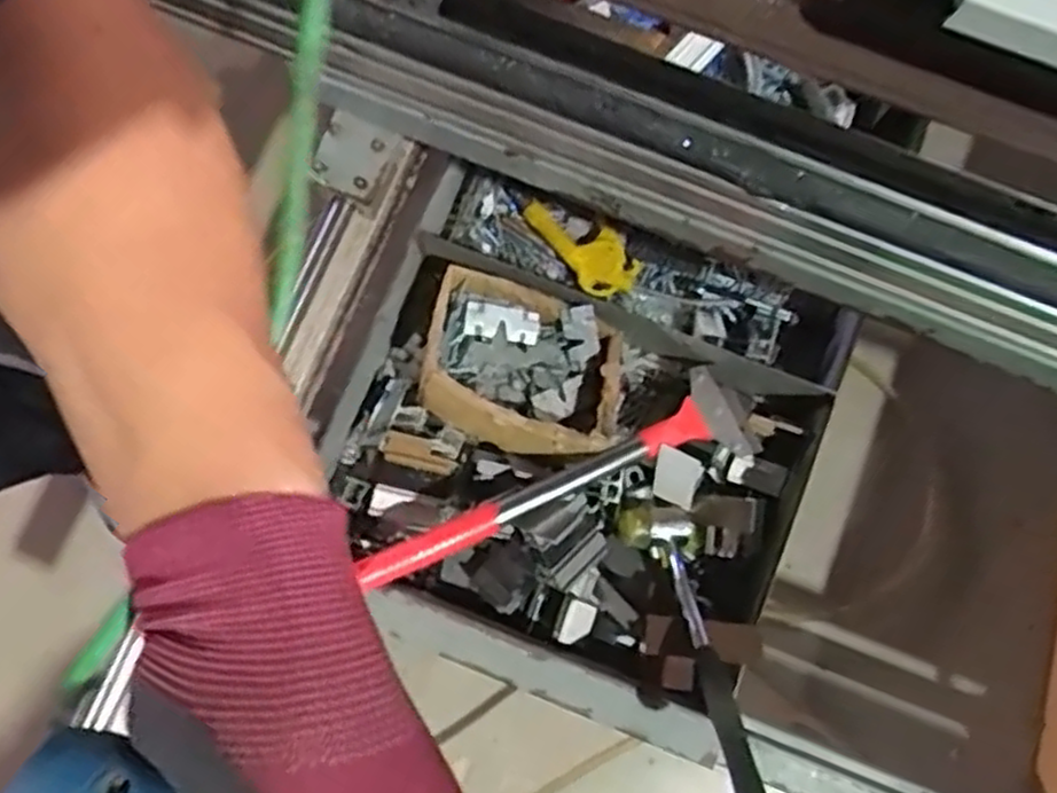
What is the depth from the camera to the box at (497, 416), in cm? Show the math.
Edge pixels: (426, 341), (622, 398)
Real size across the line of sight ≈ 18.8 cm
Size in pixels = √((622 - 426)² + (398 - 341)²) = 204 px
Focal length ≈ 830 px
Depth = focal length × real size / size in pixels = 830 × 18.8 / 204 = 76.5 cm
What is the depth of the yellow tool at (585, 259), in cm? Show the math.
Edge pixels: (532, 198), (613, 296)
Real size across the line of sight ≈ 12.7 cm
Size in pixels = √((613 - 532)² + (296 - 198)²) = 127 px
Depth = focal length × real size / size in pixels = 830 × 12.7 / 127 = 83.0 cm
